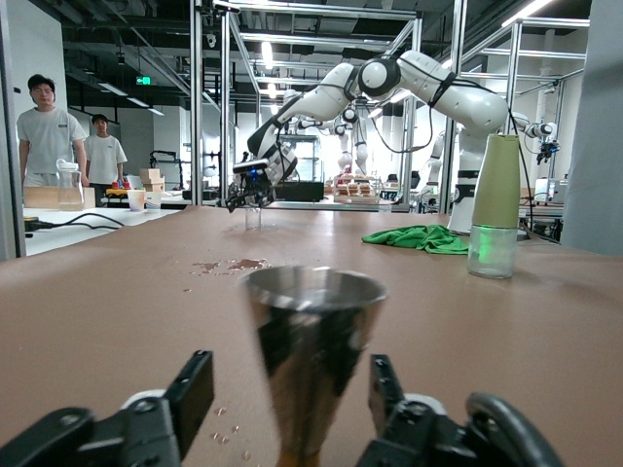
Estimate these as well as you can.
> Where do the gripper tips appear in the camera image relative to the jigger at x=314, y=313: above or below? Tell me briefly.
The gripper tips appear below the jigger at x=314, y=313 in the camera image.
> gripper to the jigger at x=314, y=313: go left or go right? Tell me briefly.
For alignment with the jigger at x=314, y=313, the direction of travel is right.
